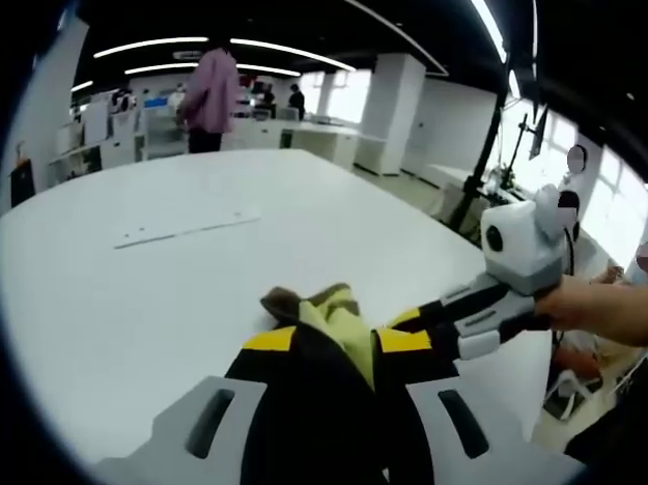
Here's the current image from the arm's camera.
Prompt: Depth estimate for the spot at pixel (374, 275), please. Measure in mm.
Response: 326 millimetres

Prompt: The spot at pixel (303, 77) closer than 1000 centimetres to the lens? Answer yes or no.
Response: yes

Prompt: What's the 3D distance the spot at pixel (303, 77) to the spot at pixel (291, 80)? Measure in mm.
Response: 362 millimetres

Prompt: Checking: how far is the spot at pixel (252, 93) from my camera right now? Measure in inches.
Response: 155.0 inches

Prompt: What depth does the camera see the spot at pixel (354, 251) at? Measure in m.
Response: 0.370 metres

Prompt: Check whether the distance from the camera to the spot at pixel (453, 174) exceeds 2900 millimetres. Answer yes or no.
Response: no

